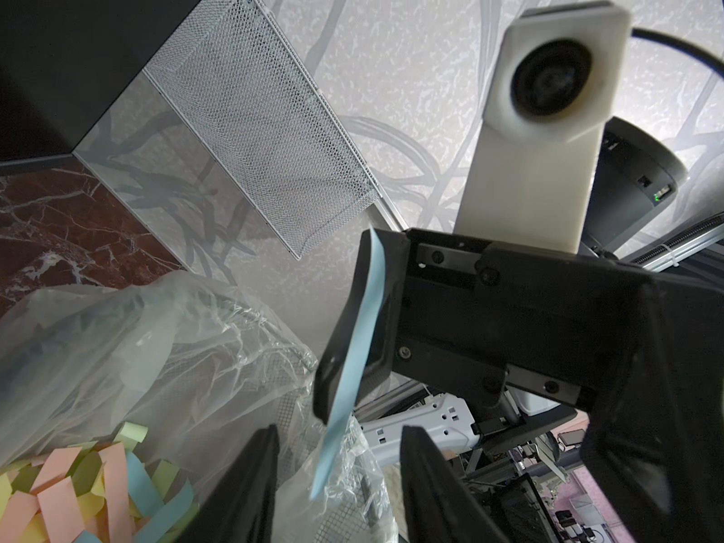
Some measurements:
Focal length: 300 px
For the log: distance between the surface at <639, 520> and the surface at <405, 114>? 22.2 inches
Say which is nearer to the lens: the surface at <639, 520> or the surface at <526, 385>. the surface at <639, 520>
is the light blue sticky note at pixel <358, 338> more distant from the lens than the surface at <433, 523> yes
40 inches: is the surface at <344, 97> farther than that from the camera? no
